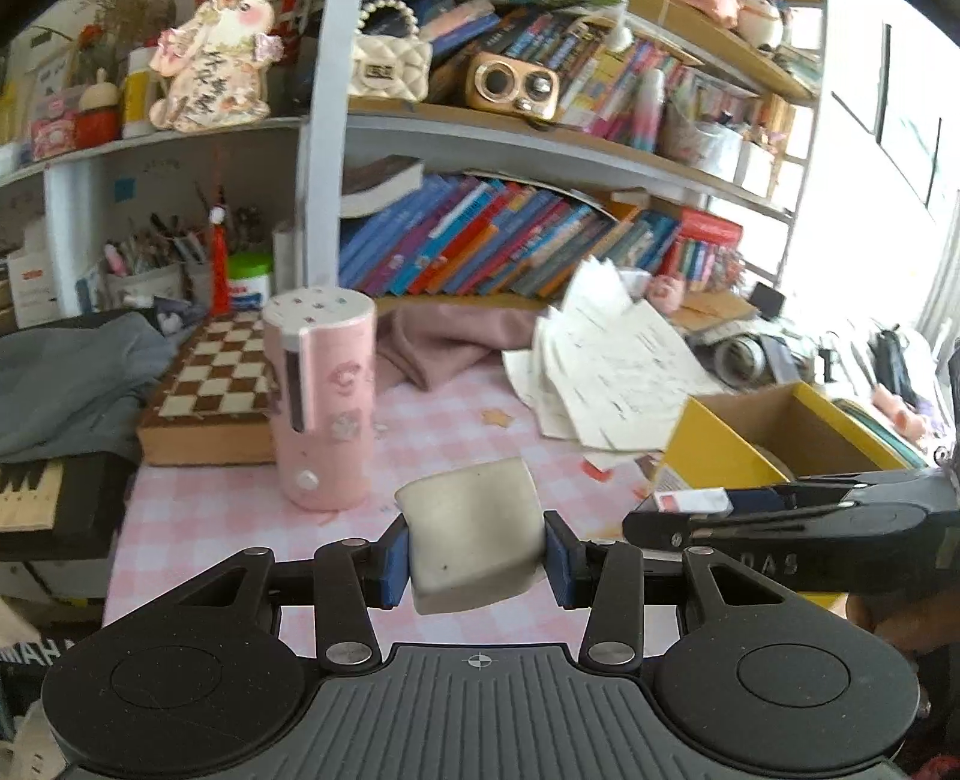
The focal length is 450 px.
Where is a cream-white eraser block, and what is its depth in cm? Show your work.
Position in the image: (474, 521)
Edges: (462, 468), (486, 605)
Size in pixels = sqrt((486 - 462)**2 + (605 - 468)**2) = 139 px
Physical size ~ 4.5 cm
Distance from the camera = focal length * physical size / size in pixels = 450 * 4.5 / 139 = 14.6 cm
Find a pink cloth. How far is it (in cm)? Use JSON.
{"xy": [425, 342], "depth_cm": 55.8}
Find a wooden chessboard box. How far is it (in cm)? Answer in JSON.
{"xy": [204, 415], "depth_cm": 35.1}
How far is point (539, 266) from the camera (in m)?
0.72
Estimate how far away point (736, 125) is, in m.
0.57
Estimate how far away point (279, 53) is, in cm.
36.0
